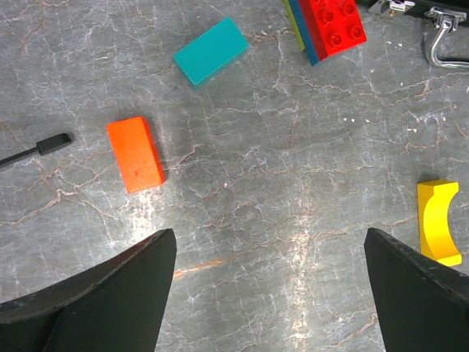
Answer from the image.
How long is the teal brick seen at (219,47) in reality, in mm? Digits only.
49
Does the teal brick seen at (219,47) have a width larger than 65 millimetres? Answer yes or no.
No.
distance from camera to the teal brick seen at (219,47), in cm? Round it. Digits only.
25
